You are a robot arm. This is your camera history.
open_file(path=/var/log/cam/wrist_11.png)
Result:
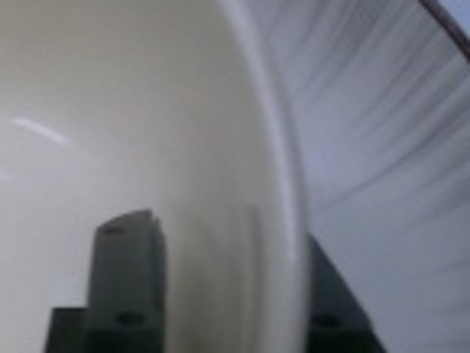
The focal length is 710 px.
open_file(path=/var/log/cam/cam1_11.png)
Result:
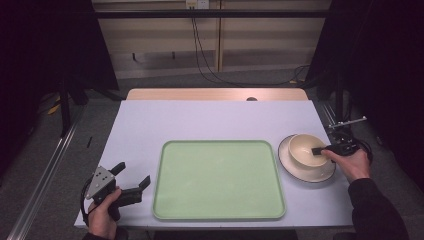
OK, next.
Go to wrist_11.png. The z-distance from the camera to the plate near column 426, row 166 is 12.5 centimeters.
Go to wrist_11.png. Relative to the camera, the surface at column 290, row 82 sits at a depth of 13.8 centimeters.
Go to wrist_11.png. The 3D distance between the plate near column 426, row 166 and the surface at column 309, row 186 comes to 2.2 centimeters.
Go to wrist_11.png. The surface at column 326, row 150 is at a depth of 13.6 centimeters.
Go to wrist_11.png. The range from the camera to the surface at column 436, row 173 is 12.4 centimeters.
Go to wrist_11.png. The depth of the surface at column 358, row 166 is 13.3 centimeters.
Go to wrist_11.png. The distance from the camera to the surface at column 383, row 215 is 12.9 centimeters.
